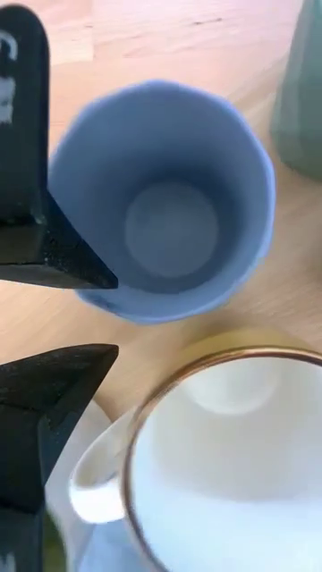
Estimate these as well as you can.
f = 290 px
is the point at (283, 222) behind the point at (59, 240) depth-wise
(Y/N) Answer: Y.
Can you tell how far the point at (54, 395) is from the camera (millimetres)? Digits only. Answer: 65
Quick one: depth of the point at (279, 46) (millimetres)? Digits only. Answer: 234
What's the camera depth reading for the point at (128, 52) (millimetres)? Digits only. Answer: 244
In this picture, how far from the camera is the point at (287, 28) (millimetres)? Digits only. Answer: 232
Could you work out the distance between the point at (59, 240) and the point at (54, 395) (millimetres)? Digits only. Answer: 35
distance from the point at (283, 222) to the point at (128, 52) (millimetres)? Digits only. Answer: 196
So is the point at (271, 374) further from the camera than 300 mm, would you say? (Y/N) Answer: N.
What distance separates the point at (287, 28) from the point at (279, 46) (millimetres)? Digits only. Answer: 14
